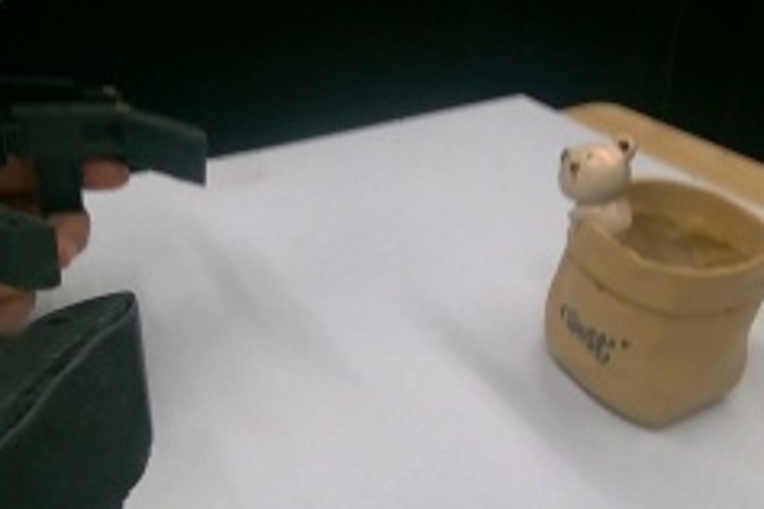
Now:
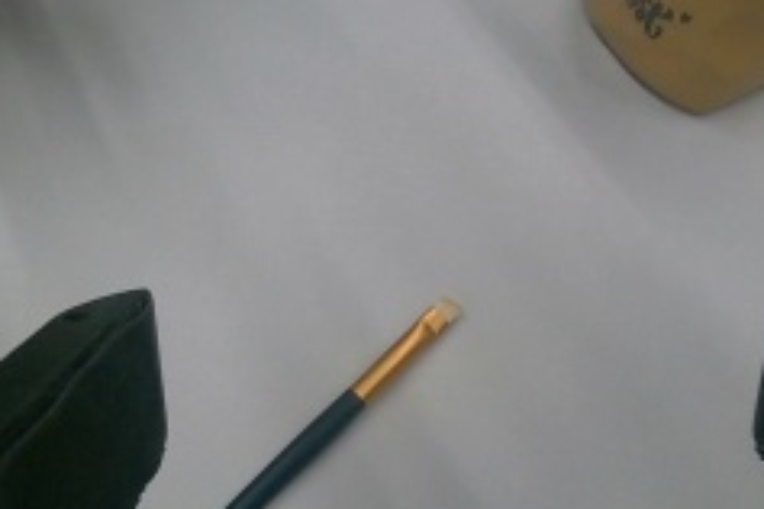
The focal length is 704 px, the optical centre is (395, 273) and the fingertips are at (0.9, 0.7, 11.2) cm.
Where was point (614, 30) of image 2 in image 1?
[573, 362]
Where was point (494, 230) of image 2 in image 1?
out of view
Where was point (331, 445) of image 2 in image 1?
out of view
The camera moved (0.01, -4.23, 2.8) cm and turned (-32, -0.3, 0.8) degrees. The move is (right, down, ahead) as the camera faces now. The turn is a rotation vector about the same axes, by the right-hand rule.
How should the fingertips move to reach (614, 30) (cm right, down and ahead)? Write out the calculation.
Match in image 1: (573, 362)
Lens distortion: small
Corrected for the turn = (573, 362) rotated by (32, 0.3, -0.8) degrees = (592, -55)
Shift in y = -55 - 30 = -85 px
Pixels from centre = -55 - 273 = -328 px
Depth = (focal length · move down - pixels from centre · move ahead) / shift = (704 · (-4.23) - (-328) · 2.8) / (-85) = (-2977.92 - (-918.4)) / (-85) = -2059.52 / (-85) = 24.2 cm
Right of the camera = (x - centre x) · depth / focal length = (614 - 395) · 24.2 / 704 = 7.5 cm
Down from the camera = (y - centre y) · depth / focal length = (30 - 273) · 24.2 / 704 = -8.4 cm
From the fingertips = (right, down, depth) - fingertips = (7.5, -8.4, 24.2) - (0.9, 0.7, 11.2) = (6.6, -9.1, 13.0) cm
Between the fingers? no
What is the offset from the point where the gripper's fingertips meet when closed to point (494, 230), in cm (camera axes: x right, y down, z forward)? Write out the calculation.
Match in image 1: out of view, so can't triangulate
Depth ≈ 23.0 cm
Right of the camera = (x - centre x) · depth / focal length = (494 - 395) · 23.0 / 704 = 3.2 cm
Down from the camera = (y - centre y) · depth / focal length = (230 - 273) · 23.0 / 704 = -1.4 cm
From the fingertips = (right, down, depth) - fingertips = (3.2, -1.4, 23.0) - (0.9, 0.7, 11.2) = (2.3, -2.1, 11.8) cm
Between the fingers? no
